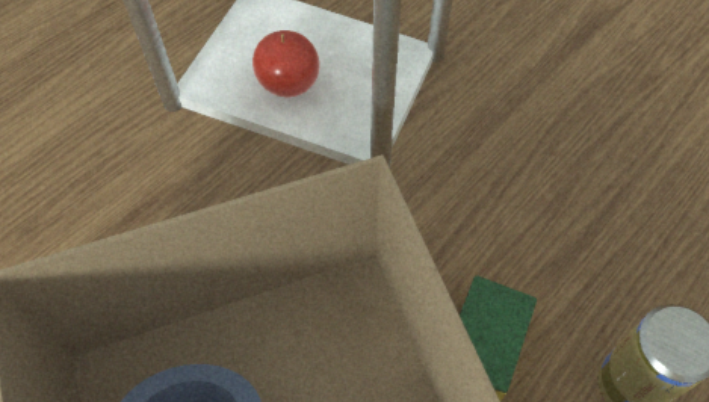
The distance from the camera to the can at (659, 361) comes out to 516 mm.
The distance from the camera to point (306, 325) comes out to 662 mm.
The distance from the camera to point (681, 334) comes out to 528 mm.
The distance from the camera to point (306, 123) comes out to 767 mm.
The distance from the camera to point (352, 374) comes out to 637 mm.
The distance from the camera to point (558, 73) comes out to 828 mm.
